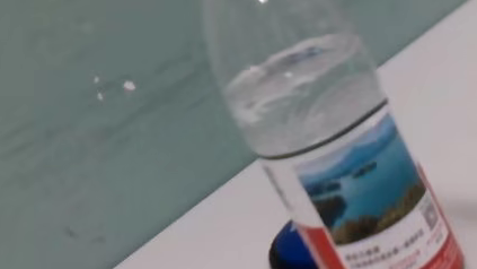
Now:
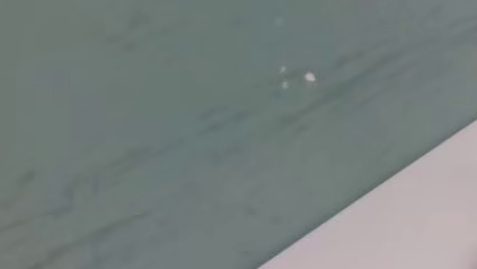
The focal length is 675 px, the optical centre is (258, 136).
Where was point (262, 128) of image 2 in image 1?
[76, 144]
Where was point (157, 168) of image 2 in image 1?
out of view
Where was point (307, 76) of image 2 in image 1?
[126, 84]
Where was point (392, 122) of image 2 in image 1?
[229, 125]
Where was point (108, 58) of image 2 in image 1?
out of view
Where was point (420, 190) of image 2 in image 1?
[250, 198]
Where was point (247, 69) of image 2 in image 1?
[53, 82]
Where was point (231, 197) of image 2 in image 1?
[44, 221]
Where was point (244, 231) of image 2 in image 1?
[62, 255]
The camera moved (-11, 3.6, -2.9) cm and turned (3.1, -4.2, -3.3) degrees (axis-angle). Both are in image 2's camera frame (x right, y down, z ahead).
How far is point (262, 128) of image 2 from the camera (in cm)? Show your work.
Same point in image 1: (76, 144)
Lens distortion: small
Without the rotation = (76, 144) rotated by (-3.1, 4.2, 3.3) degrees = (127, 171)
Disparity in x = 127 - 262 = -135 px
Pixels from centre = 127 - 258 = -131 px
Depth = (focal length * move right - pixels from centre * move ahead) / disparity = (675 * (-11) - (-131) * (-2.9)) / (-135) = (-7425 - 379.9) / (-135) = -7804.9 / (-135) = 57.8 cm
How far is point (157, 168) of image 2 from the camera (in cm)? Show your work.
Same point in image 1: out of view, so can't triangulate
Depth ≈ 54.2 cm
